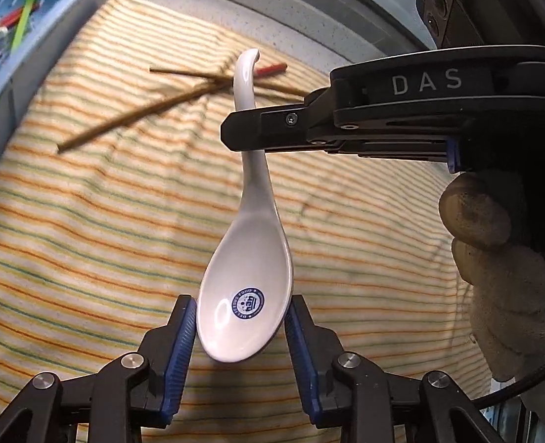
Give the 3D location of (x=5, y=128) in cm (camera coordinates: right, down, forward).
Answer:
(-14.4, -5.3, 11.2)

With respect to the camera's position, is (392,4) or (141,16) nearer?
(141,16)

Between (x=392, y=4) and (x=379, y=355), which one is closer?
(x=379, y=355)

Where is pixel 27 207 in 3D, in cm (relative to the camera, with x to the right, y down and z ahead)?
(-12.1, -0.7, 11.5)

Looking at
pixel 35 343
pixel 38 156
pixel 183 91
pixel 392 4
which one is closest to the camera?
pixel 35 343

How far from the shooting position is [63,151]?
0.135 m

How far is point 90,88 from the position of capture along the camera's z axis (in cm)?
15.6

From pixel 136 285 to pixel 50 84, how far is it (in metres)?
0.144

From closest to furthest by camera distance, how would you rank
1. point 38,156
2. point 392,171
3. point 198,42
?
point 38,156
point 198,42
point 392,171

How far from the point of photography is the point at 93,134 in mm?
147

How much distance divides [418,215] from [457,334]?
138mm

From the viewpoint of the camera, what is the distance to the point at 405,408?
0.066m

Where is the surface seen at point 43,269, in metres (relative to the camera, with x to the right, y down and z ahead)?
(-0.103, 0.022, 0.108)

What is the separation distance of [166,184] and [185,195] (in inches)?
0.50

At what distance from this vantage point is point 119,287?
0.130m

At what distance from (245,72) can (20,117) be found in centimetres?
14.0

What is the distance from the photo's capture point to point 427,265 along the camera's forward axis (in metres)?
0.275

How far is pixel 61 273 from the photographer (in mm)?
114

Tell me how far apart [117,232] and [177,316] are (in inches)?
2.57

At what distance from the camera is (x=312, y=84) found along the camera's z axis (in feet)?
0.948

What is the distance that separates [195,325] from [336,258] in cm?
13.0

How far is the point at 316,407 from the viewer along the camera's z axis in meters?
0.068

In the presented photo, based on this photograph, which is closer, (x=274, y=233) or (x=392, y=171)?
(x=274, y=233)
